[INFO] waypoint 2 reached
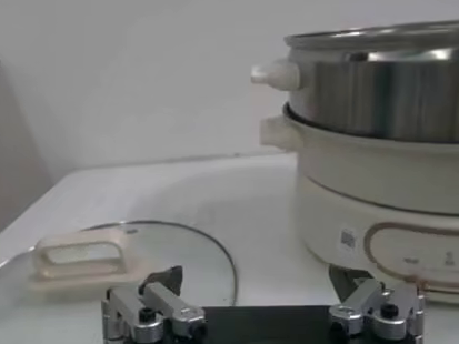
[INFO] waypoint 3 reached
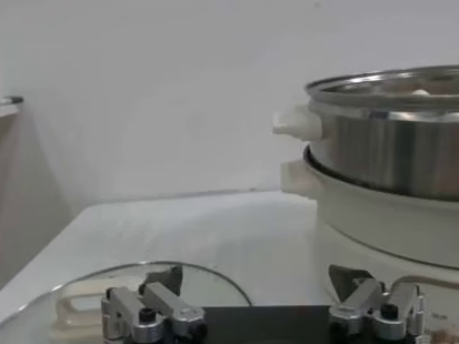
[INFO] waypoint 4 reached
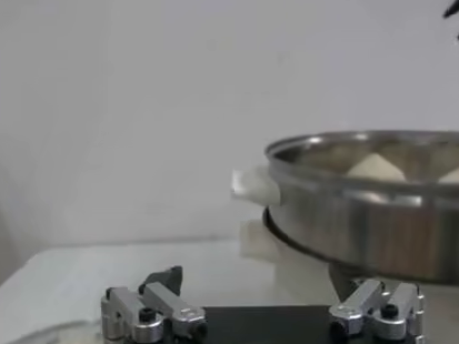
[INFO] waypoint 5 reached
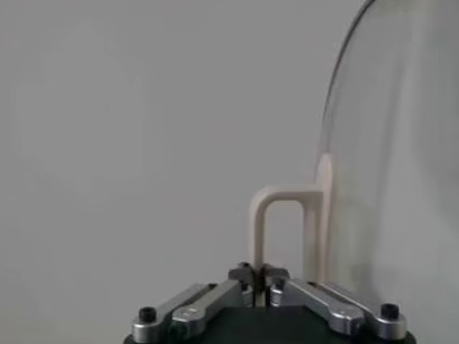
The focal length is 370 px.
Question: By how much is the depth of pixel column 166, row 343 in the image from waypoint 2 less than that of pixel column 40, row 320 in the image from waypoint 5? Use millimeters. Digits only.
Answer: 408

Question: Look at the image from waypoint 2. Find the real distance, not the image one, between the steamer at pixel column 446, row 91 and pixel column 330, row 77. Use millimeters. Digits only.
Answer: 87

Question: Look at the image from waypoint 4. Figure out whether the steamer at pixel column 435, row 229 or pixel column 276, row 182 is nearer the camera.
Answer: steamer at pixel column 435, row 229

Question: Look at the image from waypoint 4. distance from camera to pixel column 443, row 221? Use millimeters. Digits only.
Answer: 235

